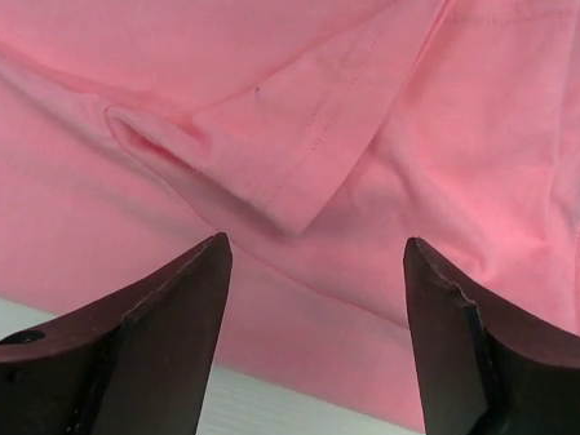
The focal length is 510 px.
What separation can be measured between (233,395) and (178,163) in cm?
10.4

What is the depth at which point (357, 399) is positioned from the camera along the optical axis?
0.223 m

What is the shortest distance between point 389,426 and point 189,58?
17.7 cm

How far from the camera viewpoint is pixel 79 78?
7.73 inches

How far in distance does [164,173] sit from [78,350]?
130 millimetres

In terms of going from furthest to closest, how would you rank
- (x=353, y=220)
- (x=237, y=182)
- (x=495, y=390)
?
(x=353, y=220) > (x=237, y=182) > (x=495, y=390)

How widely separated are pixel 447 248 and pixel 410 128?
52 mm

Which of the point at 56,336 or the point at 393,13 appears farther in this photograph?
the point at 393,13

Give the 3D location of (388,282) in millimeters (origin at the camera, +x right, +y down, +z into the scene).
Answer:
(41, 27, 210)

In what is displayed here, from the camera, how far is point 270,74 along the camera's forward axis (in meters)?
0.194

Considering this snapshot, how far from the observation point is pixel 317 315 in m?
0.215

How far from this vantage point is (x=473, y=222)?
203mm

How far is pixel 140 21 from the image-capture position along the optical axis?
191 millimetres

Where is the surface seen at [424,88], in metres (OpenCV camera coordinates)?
(0.053, -0.051, 0.192)

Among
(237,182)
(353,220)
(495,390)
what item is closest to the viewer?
(495,390)

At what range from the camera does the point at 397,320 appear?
214mm

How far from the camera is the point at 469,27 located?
18.6 cm

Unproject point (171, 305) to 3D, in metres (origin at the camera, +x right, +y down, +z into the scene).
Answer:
(-0.023, 0.017, 0.104)

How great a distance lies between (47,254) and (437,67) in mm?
172

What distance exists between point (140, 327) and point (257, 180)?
10.3 cm

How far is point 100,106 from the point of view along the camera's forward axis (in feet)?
0.613

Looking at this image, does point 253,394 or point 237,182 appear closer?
point 237,182

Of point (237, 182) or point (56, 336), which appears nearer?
point (56, 336)
